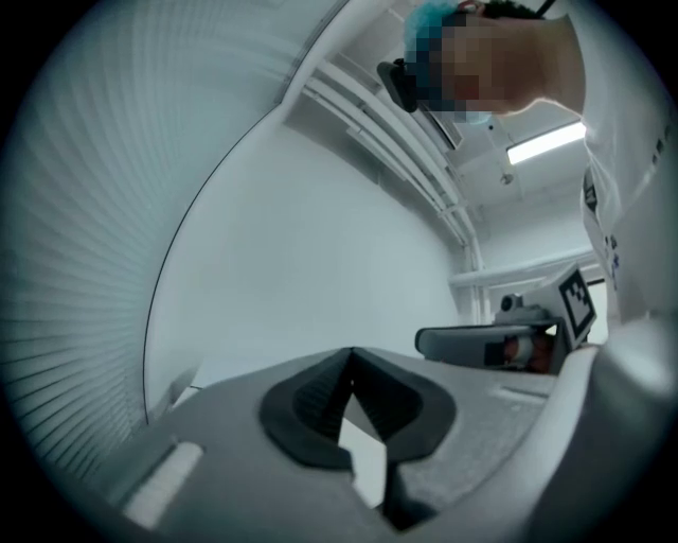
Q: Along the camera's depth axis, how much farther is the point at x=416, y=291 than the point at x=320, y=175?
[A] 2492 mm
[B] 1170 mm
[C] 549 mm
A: C
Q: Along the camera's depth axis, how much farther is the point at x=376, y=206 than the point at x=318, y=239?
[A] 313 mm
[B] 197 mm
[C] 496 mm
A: C
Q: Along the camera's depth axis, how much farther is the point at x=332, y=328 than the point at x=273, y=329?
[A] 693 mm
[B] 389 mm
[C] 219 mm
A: C
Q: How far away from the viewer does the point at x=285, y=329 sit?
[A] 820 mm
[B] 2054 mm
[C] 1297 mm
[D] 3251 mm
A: A
